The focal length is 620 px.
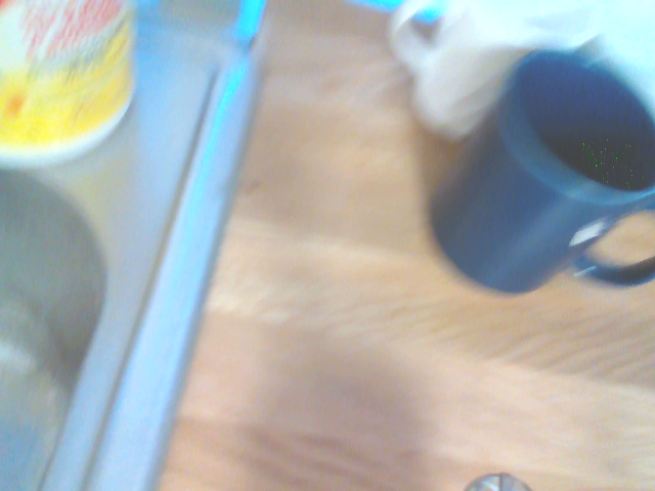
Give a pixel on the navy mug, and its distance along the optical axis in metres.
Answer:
(541, 174), 0.257 metres

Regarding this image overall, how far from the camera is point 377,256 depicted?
320 mm

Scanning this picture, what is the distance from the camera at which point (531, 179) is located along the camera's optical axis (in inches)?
10.33

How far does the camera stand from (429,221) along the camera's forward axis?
0.338 meters

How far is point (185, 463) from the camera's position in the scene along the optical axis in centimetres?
25.2

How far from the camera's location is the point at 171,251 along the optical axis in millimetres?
291

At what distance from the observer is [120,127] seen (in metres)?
0.317

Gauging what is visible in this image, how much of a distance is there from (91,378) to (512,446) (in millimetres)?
188

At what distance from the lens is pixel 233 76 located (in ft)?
1.150

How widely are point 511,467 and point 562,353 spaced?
0.068 meters

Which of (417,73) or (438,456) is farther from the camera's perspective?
(417,73)

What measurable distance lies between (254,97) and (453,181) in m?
0.122

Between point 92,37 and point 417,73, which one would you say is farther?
point 417,73

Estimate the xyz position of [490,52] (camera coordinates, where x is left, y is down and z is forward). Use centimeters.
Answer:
(-8.4, -9.7, 32.5)

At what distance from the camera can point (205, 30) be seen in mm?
363

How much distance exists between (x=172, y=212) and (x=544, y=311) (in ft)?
0.649

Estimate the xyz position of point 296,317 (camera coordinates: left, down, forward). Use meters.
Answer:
(0.015, 0.037, 0.293)

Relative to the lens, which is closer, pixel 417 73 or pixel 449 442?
pixel 449 442
